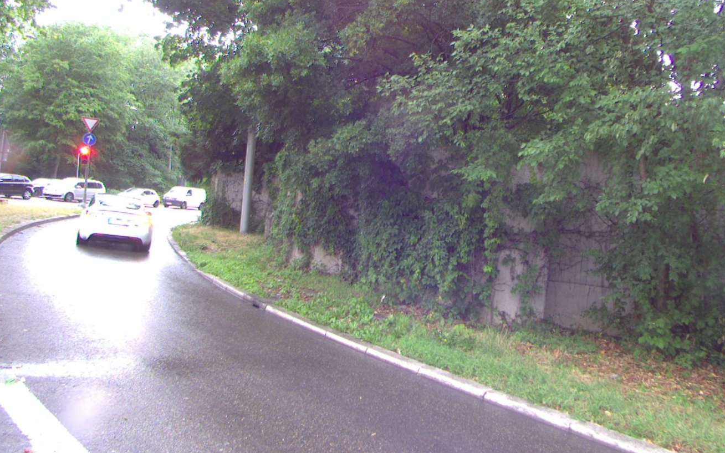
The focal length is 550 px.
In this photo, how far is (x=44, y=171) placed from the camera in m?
65.7

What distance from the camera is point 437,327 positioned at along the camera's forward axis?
853cm

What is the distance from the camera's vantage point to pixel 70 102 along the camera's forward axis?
180 feet

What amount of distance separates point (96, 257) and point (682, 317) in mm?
13641

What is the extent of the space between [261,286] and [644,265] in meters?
7.60

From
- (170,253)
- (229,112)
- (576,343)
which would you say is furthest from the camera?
(229,112)

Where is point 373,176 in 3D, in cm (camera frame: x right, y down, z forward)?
(24, -97, 1114)

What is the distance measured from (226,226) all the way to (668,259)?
21.2m

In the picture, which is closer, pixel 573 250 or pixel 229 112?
pixel 573 250

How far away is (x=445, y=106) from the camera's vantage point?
6.85 meters

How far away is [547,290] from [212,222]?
18.9m

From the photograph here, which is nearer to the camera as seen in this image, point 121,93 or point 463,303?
point 463,303

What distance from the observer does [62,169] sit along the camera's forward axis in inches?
2338

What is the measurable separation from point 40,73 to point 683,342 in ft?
199

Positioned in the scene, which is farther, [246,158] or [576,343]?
[246,158]

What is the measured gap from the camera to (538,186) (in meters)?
9.17

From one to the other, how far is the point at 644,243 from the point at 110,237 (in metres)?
12.9

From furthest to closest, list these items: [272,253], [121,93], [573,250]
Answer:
[121,93], [272,253], [573,250]

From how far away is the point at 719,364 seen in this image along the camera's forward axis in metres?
7.46

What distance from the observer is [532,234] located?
30.3 feet

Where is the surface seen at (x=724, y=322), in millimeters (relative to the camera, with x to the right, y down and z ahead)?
(5006, 1278, 7262)

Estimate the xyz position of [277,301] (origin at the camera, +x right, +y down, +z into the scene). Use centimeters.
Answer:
(-156, 135, 1031)

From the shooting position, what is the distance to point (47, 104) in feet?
190
